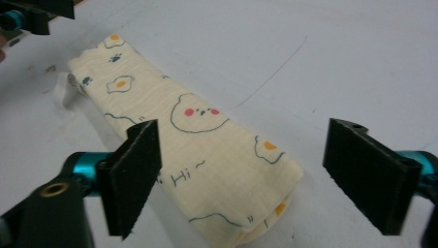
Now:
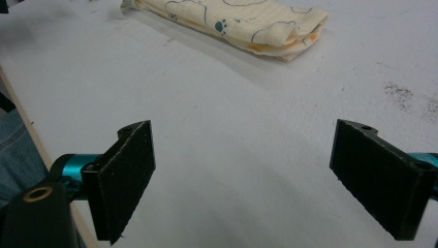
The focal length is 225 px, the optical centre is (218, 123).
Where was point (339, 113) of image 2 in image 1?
out of view
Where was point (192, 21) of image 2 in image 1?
hidden
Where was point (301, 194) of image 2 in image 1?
out of view
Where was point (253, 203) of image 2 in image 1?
out of view
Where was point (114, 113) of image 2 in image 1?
out of view
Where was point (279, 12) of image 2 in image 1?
[236, 156]
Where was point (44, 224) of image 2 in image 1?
on the gripper
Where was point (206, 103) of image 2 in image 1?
out of view
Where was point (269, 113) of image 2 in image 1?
out of view
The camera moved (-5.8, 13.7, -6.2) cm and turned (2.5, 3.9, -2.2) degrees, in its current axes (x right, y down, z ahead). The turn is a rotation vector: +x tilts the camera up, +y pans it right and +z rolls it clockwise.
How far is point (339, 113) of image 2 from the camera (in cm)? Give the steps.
In image 1: out of view, so can't triangulate
Depth by eye ≈ 16.0 cm
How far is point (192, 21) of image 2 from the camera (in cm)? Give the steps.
In image 1: hidden, so can't triangulate
Depth by eye ≈ 24.6 cm
